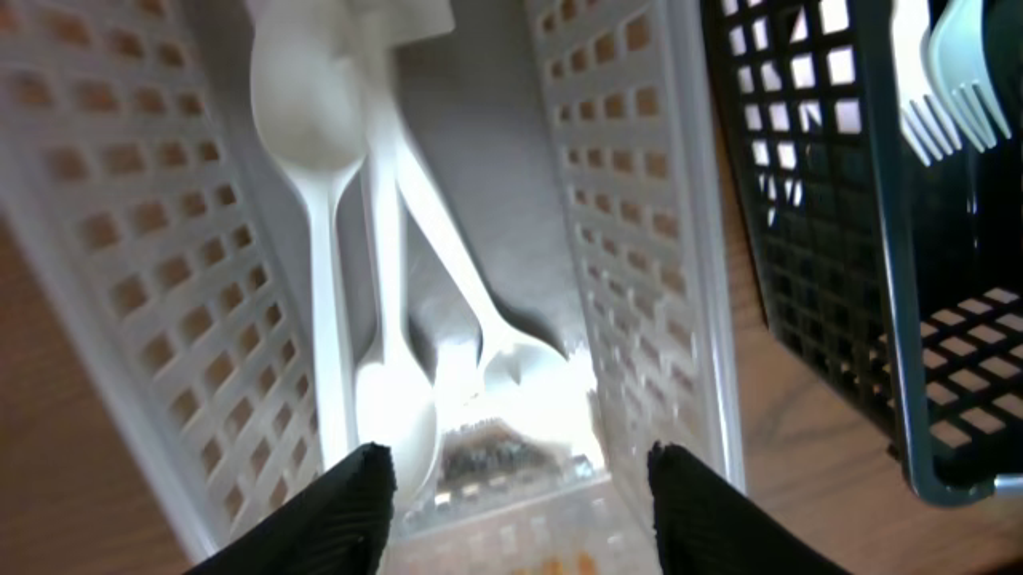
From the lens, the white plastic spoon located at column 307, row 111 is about 0.17 m away.
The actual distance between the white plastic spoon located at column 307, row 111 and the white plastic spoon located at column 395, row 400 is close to 0.11 m.
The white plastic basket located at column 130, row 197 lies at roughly 0.11 m from the camera.
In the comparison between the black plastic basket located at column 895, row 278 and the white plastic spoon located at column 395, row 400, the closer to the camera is the black plastic basket.
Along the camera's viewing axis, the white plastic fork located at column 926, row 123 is 0.20 m out.
